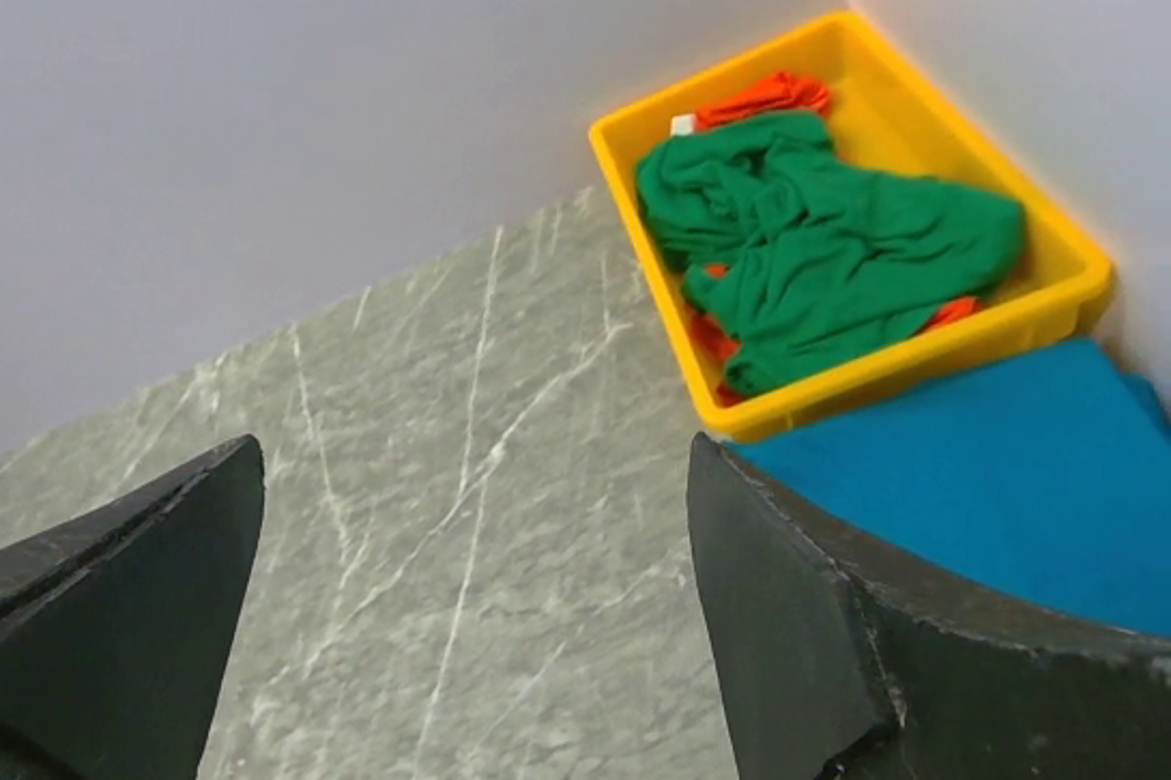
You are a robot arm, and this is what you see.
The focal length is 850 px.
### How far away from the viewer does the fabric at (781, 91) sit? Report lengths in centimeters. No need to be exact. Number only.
74

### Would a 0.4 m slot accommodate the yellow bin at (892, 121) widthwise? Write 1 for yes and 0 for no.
1

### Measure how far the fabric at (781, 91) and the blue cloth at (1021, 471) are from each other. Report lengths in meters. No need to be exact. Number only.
0.41

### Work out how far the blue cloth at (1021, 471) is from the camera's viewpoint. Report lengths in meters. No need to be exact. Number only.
0.47

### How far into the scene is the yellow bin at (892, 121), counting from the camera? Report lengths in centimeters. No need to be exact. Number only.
68

